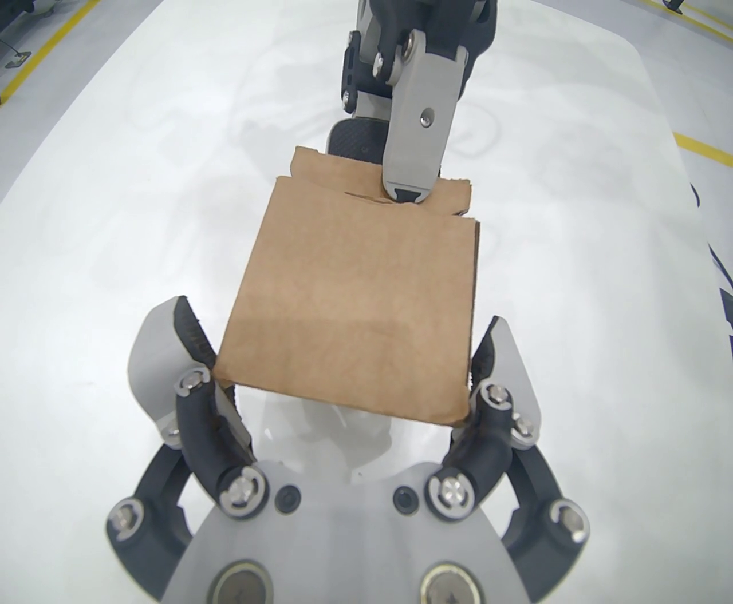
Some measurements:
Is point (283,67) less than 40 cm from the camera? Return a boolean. True
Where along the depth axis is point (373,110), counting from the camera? Around 13.6 cm.
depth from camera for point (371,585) Around 4.5 cm.
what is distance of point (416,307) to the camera Around 9.4 cm.
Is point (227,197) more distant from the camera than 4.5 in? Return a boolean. True
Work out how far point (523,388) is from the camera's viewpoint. Around 8.8 cm.
